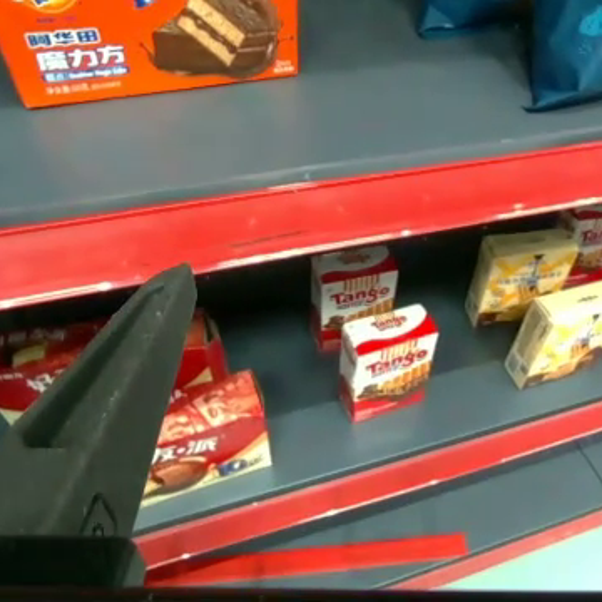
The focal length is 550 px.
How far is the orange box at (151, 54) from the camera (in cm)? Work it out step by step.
True size ~ 16.1 cm
Endpoints: (2, 54), (296, 54)
Apparent size = 296 - 2 = 294 px
Depth = focal length * true size / apparent size = 550 * 16.1 / 294 = 30.1 cm
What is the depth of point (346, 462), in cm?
60.0
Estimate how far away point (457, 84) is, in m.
0.371
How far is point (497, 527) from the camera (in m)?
0.905
